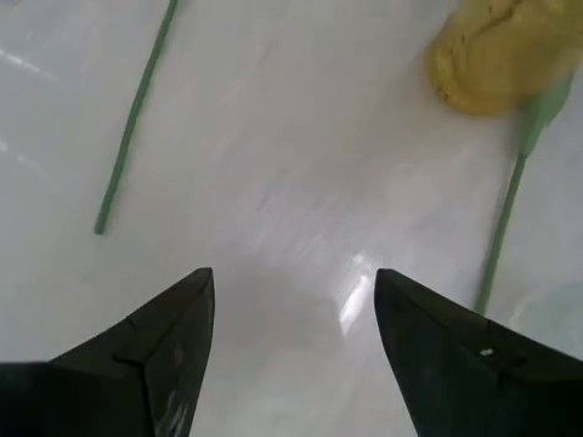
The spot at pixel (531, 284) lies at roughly 9.4 inches from the camera.
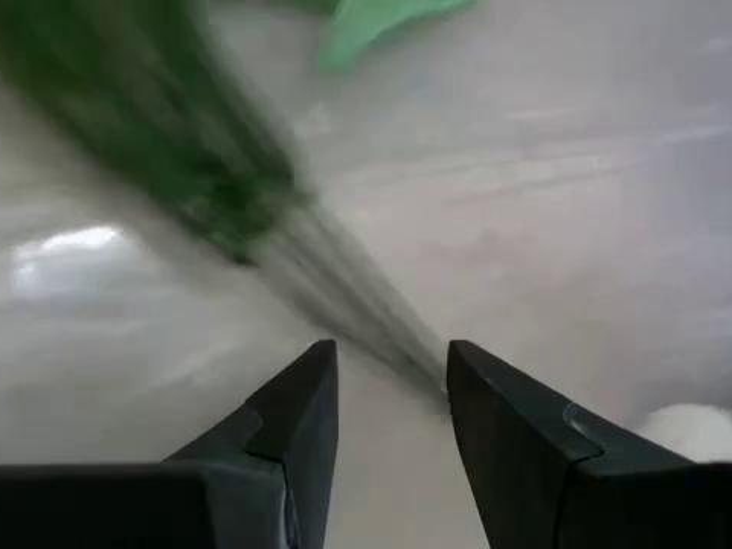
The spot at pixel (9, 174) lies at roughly 3.8 inches from the camera.
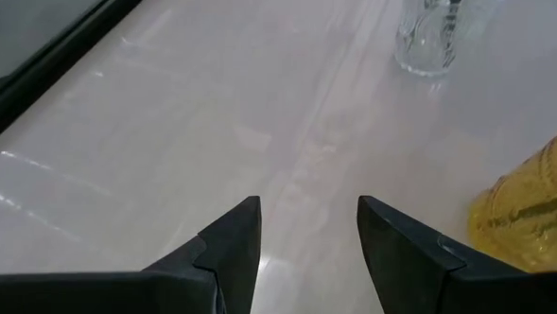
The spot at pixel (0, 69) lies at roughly 11.5 inches from the camera.
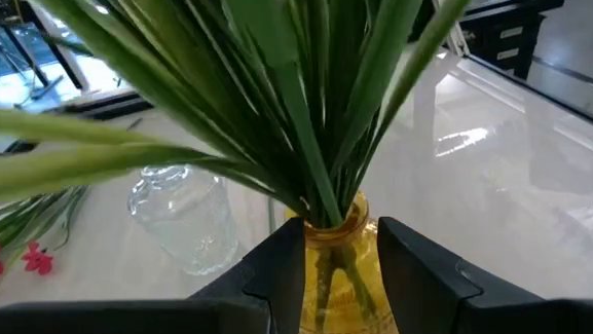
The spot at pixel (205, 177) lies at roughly 10.0 inches from the camera.
